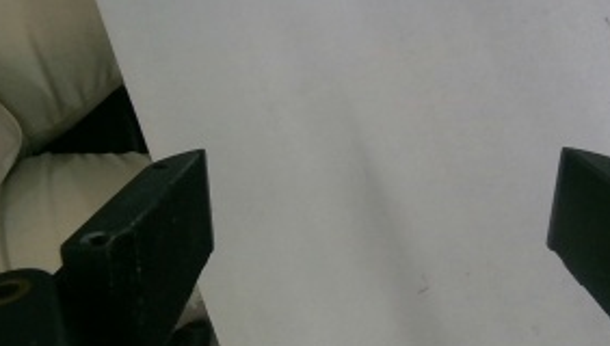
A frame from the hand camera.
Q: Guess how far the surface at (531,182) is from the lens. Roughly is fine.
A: Approximately 22 cm
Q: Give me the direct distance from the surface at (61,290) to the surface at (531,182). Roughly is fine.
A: Approximately 21 cm
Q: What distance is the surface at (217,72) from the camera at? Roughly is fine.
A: Approximately 24 cm
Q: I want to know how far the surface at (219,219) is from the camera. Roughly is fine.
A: Approximately 24 cm
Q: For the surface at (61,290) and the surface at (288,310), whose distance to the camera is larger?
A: The surface at (288,310)
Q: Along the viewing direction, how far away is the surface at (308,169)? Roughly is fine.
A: Approximately 23 cm
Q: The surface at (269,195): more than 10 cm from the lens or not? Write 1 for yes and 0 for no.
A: 1
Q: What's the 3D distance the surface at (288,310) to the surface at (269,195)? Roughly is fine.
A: Approximately 6 cm
